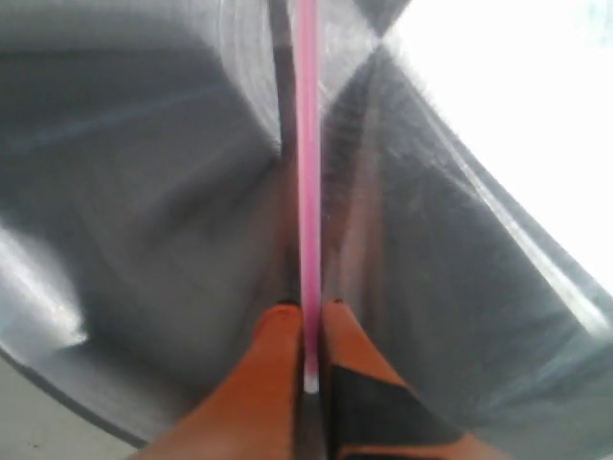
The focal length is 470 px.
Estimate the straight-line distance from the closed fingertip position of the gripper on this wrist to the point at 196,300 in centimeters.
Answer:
3.0

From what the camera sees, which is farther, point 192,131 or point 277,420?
point 192,131

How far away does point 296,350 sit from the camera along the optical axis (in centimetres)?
9.0

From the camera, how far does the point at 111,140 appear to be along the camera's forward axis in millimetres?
108

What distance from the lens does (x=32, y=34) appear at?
101mm

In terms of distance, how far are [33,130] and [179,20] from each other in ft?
0.137

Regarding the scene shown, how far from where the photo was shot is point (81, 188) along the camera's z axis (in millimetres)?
111

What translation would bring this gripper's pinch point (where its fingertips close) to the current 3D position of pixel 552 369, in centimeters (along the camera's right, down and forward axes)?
(6.4, 1.1, 0.6)

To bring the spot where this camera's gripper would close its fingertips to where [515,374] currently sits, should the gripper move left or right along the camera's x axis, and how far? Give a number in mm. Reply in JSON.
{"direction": "right", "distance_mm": 55}

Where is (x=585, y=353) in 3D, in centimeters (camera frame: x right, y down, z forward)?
(7.3, 3.7, 12.4)

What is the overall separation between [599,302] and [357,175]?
0.226 ft

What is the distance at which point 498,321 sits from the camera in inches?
4.84

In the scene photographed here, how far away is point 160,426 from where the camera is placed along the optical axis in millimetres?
132

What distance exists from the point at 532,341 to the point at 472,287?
23 millimetres

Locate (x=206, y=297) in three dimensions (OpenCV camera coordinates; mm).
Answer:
(-25, 23, 120)

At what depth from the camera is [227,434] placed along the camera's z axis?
6.4 cm

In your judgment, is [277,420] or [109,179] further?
[109,179]

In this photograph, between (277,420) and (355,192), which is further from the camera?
(355,192)

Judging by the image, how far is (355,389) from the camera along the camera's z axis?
7.6cm

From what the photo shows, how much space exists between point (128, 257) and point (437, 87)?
0.272 ft

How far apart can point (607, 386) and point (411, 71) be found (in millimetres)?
98

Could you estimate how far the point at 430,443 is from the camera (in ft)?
0.200

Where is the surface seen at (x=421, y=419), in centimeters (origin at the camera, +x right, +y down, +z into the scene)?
(1.7, 3.0, 6.8)

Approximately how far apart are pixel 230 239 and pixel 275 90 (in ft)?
0.122
